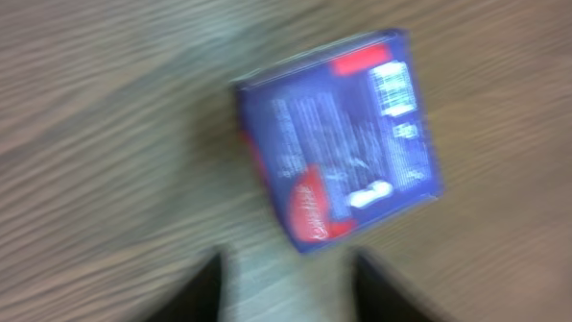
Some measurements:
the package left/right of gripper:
right
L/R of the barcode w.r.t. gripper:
right
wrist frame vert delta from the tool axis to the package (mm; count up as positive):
+6
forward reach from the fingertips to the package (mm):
104
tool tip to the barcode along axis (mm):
122
